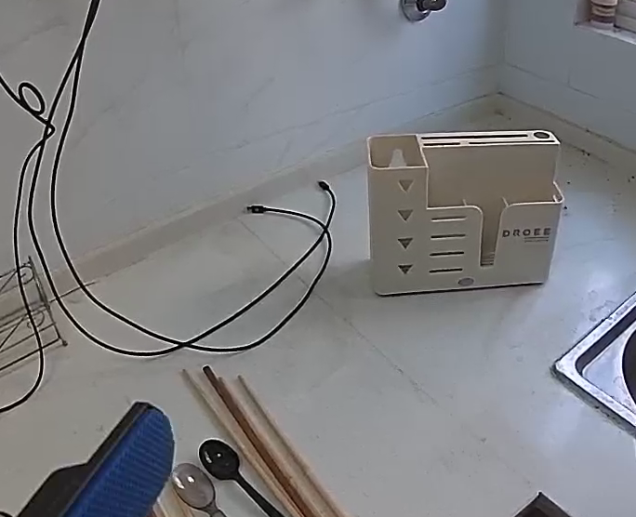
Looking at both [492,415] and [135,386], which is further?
[135,386]

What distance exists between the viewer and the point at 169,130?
2.350 ft

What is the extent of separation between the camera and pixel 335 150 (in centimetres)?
88.6

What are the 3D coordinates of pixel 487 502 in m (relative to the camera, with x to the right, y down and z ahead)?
(0.139, 0.210, 0.441)

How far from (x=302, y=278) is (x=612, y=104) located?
584 mm

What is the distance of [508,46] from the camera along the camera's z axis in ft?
3.16

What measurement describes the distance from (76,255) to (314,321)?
340 mm

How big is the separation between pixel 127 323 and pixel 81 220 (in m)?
0.15

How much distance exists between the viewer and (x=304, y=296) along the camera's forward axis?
0.68 m

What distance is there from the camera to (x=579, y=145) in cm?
90.5

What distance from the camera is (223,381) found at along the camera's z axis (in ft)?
1.91

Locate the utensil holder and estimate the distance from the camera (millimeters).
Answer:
(463, 213), 586 millimeters

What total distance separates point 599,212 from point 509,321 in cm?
27.7

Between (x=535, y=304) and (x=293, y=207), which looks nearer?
(x=535, y=304)

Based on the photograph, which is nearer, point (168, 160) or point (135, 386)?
point (135, 386)

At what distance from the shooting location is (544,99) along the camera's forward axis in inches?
37.22

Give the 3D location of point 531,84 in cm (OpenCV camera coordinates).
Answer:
(38.2, -32.1, 95.7)

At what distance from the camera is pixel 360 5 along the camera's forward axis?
771 mm
